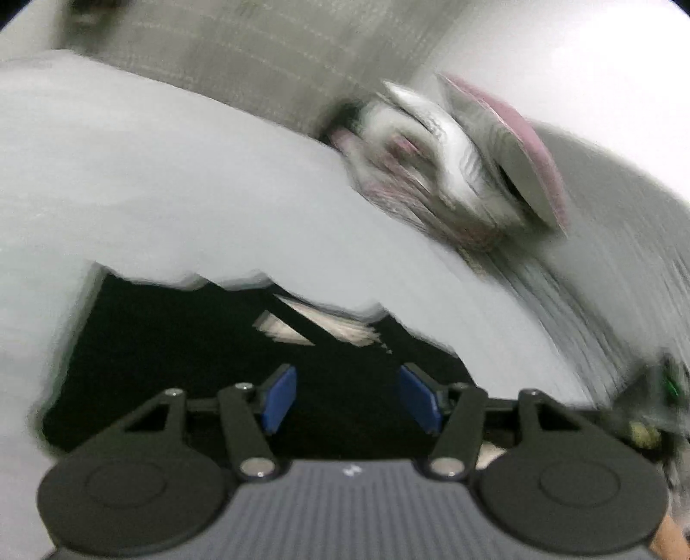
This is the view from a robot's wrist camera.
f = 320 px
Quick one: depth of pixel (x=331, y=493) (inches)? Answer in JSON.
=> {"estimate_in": 2.0}
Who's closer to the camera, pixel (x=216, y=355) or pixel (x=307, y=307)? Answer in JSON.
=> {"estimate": "pixel (x=216, y=355)"}
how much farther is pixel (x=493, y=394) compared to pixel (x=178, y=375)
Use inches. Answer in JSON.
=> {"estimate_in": 8.5}
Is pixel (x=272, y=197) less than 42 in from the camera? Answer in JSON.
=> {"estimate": true}
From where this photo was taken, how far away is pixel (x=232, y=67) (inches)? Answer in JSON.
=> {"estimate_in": 64.4}
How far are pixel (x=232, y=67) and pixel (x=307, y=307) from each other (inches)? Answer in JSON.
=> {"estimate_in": 85.8}
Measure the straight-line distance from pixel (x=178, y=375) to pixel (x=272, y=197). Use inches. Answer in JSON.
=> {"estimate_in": 15.7}
